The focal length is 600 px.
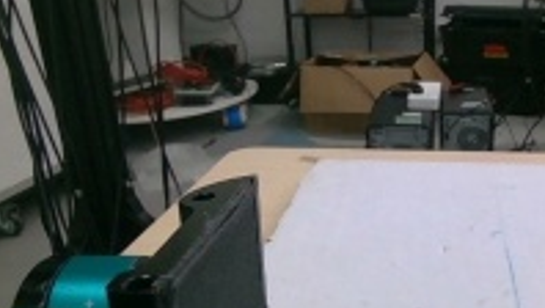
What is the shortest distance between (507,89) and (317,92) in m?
0.898

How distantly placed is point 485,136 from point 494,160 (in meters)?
1.318

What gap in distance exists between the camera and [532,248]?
30.0cm

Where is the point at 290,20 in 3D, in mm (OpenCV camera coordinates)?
(106, -684, 3163)

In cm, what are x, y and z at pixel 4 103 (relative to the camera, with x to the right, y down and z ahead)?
(-75.4, -14.2, 192.4)

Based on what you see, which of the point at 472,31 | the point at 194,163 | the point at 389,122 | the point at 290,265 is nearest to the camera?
the point at 290,265

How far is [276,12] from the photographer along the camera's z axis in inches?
133.07

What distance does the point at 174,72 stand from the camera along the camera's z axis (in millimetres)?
2860

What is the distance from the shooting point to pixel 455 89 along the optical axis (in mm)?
1885

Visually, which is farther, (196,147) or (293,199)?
(196,147)

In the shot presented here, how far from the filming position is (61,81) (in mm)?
1215

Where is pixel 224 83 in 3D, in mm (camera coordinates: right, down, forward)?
(-216, -337, 3032)

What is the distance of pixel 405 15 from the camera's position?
297.4cm

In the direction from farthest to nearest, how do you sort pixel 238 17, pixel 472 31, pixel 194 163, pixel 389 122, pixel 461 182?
pixel 238 17 → pixel 472 31 → pixel 194 163 → pixel 389 122 → pixel 461 182

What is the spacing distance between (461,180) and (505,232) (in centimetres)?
8.3

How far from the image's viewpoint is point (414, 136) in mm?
1532

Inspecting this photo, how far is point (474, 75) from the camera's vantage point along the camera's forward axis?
276.1 centimetres

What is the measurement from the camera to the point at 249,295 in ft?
0.341

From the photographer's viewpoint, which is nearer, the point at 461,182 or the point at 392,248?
the point at 392,248

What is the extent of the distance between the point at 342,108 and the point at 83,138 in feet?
5.105

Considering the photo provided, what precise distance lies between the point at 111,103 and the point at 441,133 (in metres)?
0.910

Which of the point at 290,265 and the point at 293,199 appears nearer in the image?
the point at 290,265

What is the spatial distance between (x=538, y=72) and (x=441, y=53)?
484 mm
